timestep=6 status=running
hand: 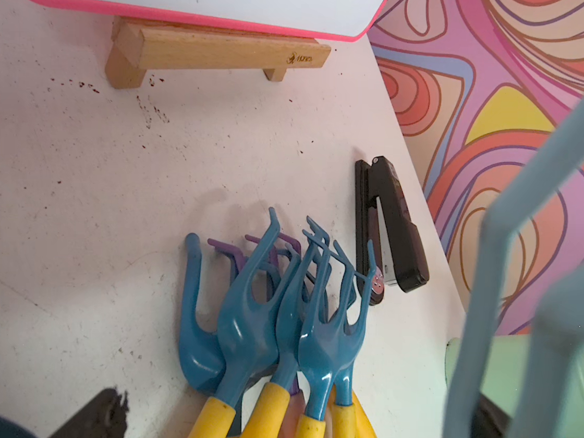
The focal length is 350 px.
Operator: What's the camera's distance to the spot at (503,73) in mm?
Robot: approximately 510 mm
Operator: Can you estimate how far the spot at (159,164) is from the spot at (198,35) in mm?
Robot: approximately 80 mm
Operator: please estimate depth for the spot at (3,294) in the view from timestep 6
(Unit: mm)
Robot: approximately 156 mm
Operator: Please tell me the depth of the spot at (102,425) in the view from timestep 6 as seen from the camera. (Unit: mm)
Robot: approximately 86 mm
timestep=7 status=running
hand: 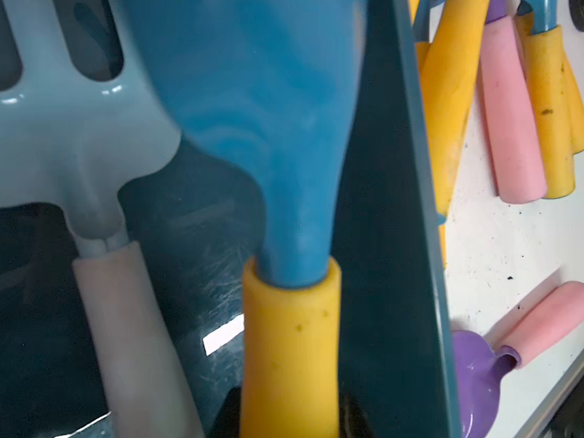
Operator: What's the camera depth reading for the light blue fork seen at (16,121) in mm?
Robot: approximately 92 mm
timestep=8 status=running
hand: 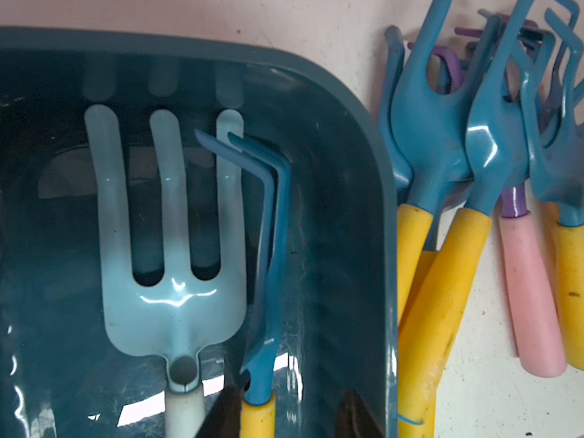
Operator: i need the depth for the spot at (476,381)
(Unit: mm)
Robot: approximately 236 mm
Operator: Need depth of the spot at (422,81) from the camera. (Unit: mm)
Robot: approximately 171 mm
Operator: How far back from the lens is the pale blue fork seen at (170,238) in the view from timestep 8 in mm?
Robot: approximately 152 mm
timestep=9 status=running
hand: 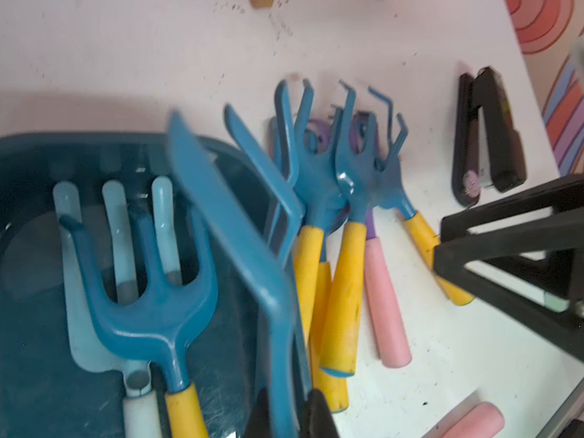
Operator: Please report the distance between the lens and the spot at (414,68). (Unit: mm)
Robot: approximately 388 mm
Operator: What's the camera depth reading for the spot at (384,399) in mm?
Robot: approximately 303 mm
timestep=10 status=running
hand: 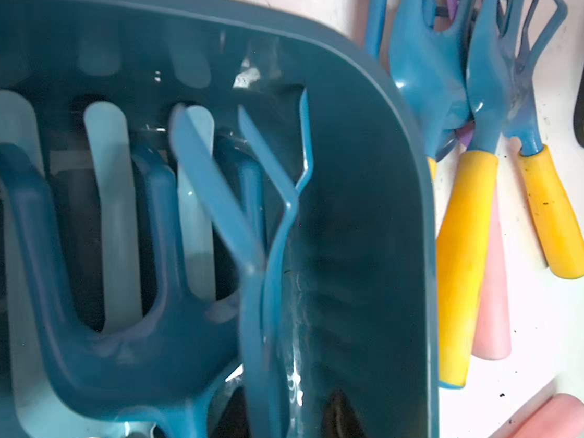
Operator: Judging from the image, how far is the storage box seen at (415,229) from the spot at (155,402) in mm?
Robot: approximately 92 mm
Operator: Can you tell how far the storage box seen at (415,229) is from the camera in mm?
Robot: approximately 109 mm
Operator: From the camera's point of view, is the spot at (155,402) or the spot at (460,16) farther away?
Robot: the spot at (460,16)
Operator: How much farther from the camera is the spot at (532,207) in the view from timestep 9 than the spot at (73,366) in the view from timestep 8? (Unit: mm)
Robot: 51 mm
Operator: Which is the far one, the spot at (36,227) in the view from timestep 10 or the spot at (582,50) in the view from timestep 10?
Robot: the spot at (582,50) in the view from timestep 10
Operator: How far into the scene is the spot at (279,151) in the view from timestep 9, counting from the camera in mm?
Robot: approximately 268 mm
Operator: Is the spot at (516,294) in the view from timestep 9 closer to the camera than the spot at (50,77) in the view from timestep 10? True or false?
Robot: false
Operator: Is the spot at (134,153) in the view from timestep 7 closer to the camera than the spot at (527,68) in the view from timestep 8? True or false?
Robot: true
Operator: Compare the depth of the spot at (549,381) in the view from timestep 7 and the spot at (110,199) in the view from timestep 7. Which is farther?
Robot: the spot at (549,381) in the view from timestep 7
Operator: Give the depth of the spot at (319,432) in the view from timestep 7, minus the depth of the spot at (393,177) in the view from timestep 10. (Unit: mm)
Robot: -44 mm
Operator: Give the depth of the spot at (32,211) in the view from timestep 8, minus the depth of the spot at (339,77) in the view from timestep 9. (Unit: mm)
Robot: -184 mm
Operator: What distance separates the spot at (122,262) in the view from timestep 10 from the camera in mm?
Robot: approximately 113 mm
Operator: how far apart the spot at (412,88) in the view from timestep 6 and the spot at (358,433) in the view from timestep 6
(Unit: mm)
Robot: approximately 509 mm
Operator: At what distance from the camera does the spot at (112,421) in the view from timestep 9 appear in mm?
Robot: approximately 202 mm
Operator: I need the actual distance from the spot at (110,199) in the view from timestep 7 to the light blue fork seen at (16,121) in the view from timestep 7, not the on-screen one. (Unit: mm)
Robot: approximately 29 mm
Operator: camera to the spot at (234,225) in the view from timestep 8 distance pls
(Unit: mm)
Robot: approximately 160 mm
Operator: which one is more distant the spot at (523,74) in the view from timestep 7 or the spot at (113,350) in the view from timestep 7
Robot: the spot at (523,74) in the view from timestep 7
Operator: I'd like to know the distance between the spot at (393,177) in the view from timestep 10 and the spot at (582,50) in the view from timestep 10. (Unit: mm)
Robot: approximately 289 mm
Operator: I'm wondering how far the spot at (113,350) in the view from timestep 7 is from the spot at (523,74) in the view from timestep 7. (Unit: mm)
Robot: approximately 236 mm
